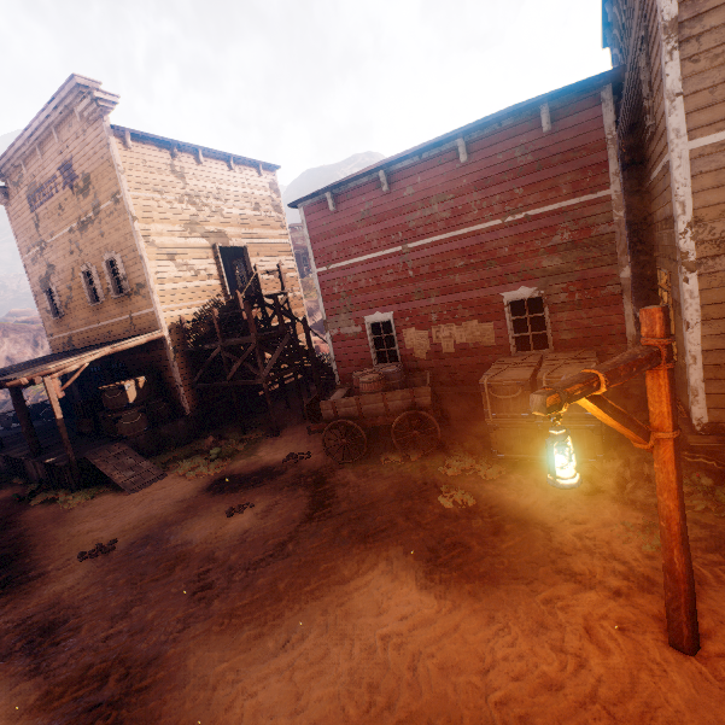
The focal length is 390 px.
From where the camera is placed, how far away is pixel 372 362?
11871 mm

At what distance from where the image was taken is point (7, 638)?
5.90 metres

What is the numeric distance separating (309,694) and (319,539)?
268 cm

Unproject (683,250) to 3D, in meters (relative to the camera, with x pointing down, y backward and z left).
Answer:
(-1.54, -5.33, -4.38)

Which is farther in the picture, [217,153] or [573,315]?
[217,153]

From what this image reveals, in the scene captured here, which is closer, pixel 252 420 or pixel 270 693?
pixel 270 693

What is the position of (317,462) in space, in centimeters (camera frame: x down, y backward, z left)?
(259, -1009, 117)

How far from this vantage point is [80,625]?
5872 mm

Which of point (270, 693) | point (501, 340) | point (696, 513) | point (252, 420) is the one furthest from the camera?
point (252, 420)

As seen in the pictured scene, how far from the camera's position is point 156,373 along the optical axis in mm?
14201

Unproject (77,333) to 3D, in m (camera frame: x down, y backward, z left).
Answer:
(-1.33, -17.16, 12.88)

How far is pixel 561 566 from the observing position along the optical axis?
5213 millimetres

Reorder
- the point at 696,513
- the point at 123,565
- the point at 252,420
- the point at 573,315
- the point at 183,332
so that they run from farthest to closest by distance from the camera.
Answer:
1. the point at 252,420
2. the point at 183,332
3. the point at 573,315
4. the point at 123,565
5. the point at 696,513

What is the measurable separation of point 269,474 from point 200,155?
13269 millimetres

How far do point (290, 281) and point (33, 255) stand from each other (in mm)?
11856

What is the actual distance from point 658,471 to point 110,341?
1709 cm

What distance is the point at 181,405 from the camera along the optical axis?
46.7 ft

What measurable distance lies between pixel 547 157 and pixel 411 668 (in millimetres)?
9359

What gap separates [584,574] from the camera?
16.4 ft

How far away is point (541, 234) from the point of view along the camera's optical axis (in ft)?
28.6

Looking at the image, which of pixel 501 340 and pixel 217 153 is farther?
pixel 217 153

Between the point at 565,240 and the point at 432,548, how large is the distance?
273 inches

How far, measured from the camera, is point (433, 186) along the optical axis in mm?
9628
